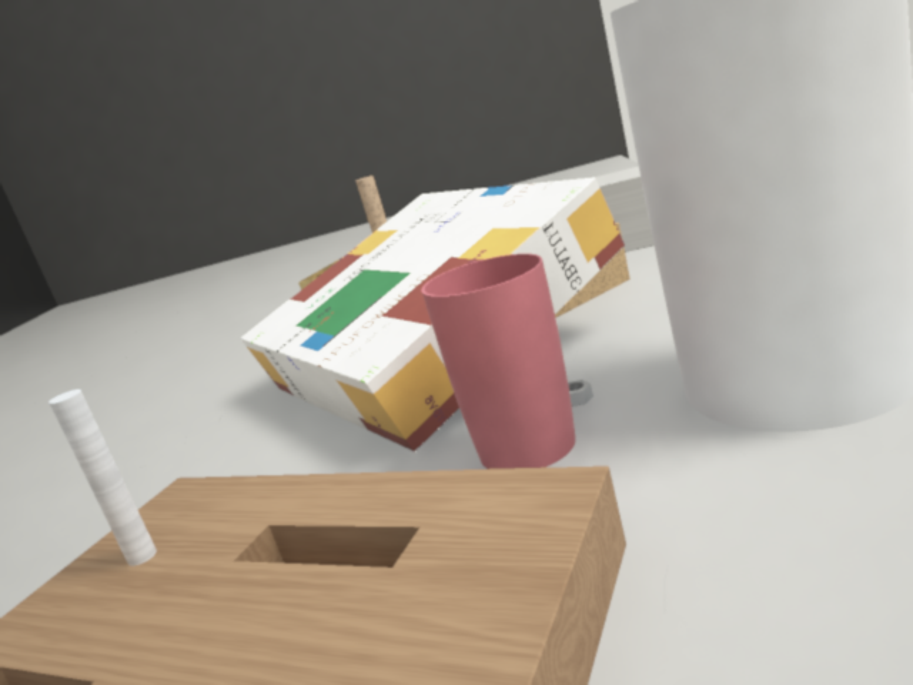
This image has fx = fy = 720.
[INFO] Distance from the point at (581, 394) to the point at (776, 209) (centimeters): 12
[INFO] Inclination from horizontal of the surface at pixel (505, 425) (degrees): 86
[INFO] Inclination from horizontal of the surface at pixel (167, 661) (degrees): 0
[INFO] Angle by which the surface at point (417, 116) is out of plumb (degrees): 0
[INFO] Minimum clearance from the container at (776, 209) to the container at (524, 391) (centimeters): 4
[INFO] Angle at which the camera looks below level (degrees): 18
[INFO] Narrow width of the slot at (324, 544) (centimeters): 2
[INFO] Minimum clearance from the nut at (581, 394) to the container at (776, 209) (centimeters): 4
